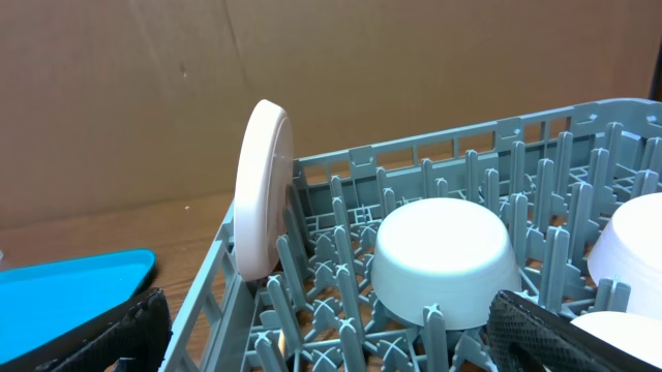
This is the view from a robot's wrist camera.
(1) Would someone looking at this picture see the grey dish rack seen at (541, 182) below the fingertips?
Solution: no
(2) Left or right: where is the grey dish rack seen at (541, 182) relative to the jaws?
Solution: right
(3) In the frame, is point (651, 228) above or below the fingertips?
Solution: above
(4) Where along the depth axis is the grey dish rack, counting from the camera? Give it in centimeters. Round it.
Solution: 35cm
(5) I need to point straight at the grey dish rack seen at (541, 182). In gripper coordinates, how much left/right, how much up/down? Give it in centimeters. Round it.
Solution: right 22cm; down 7cm
